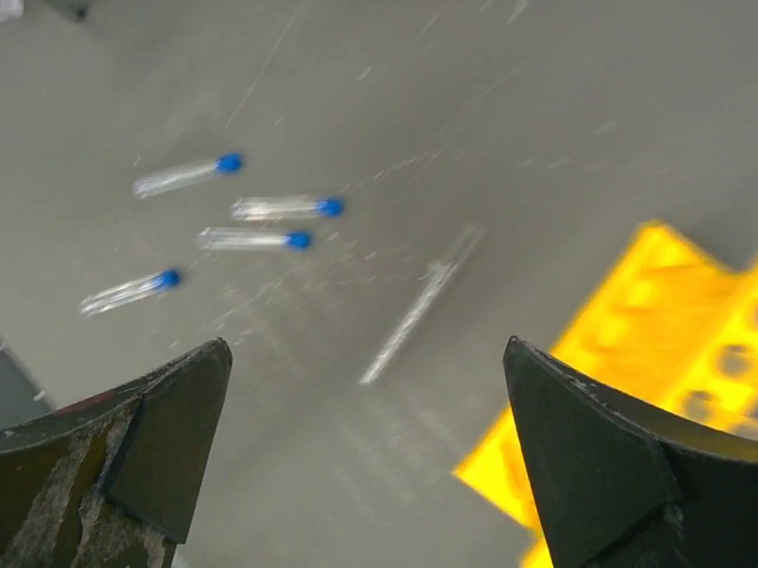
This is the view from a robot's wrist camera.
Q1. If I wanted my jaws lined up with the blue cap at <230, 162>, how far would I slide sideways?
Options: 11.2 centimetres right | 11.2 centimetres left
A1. 11.2 centimetres left

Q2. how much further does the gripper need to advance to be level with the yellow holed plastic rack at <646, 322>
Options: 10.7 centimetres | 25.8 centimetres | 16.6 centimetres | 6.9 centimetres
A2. 10.7 centimetres

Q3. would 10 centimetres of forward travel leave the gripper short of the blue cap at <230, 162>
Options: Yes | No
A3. Yes

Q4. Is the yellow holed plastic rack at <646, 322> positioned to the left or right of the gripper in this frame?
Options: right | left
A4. right

